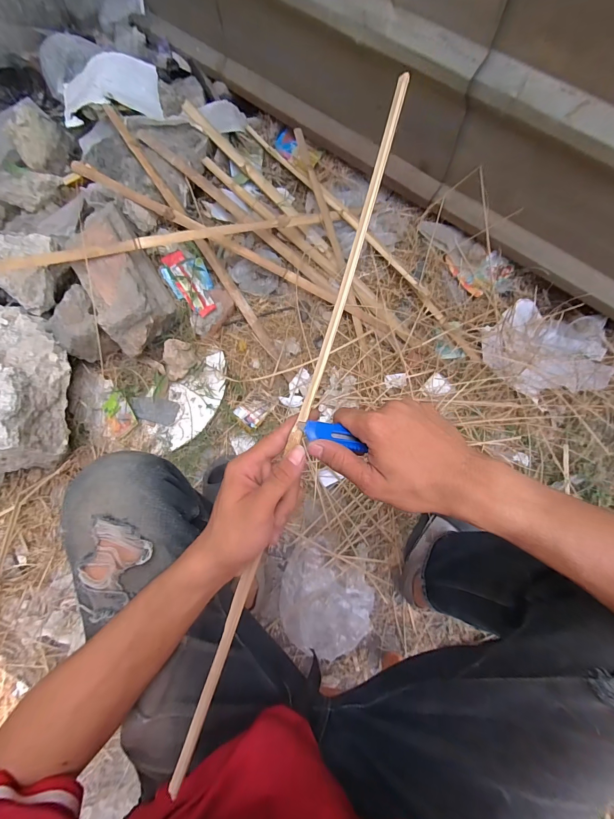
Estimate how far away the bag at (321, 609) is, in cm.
72.0
